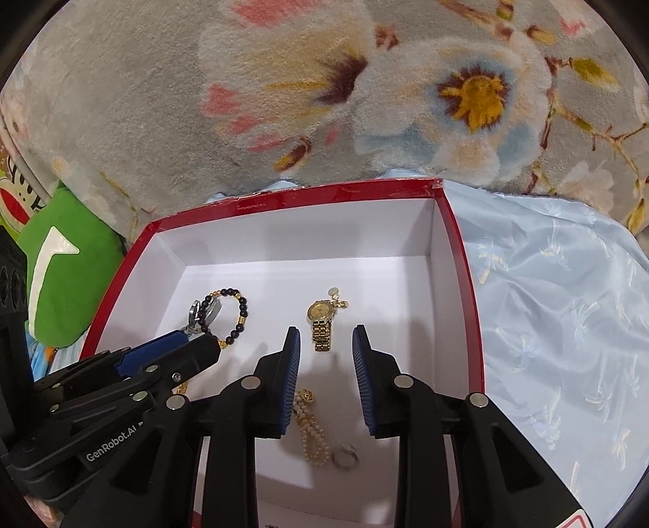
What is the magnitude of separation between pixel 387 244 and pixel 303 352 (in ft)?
0.40

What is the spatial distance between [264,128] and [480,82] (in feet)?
0.69

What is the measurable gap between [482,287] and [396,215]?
102mm

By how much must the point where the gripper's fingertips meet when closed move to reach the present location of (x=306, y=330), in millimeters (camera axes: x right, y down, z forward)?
(-19, 15, 91)

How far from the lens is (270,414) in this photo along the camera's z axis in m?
0.07

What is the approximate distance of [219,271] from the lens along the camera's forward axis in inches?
11.60

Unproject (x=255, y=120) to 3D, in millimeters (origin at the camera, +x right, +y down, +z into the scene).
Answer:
(-70, -150, 208)

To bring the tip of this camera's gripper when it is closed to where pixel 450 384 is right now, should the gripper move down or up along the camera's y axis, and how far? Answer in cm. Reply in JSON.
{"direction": "down", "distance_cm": 3.2}

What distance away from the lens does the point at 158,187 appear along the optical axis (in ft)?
0.93

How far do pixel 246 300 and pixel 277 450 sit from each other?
15.4 cm

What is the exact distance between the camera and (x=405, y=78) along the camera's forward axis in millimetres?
158

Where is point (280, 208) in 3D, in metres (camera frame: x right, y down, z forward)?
(-0.040, -0.057, 0.213)

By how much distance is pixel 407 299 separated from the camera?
212 millimetres

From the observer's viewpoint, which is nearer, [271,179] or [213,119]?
[213,119]

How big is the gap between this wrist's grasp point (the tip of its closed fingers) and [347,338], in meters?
0.08

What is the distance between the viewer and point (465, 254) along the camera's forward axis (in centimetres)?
12.2

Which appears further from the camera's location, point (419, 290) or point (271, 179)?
point (271, 179)

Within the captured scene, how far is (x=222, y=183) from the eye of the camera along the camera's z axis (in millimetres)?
293

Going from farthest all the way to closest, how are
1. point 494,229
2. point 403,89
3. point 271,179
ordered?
point 271,179, point 494,229, point 403,89

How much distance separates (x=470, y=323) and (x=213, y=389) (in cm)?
22.0

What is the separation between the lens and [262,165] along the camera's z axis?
260 millimetres

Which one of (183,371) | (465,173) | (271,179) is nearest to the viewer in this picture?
(183,371)

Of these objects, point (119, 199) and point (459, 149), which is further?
point (119, 199)

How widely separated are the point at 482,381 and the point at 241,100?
0.27m

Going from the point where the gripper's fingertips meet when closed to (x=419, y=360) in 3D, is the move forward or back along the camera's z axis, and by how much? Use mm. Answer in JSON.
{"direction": "forward", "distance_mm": 50}

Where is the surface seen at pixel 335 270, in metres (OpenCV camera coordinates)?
(0.009, -0.003, 0.251)

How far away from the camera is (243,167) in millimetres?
267
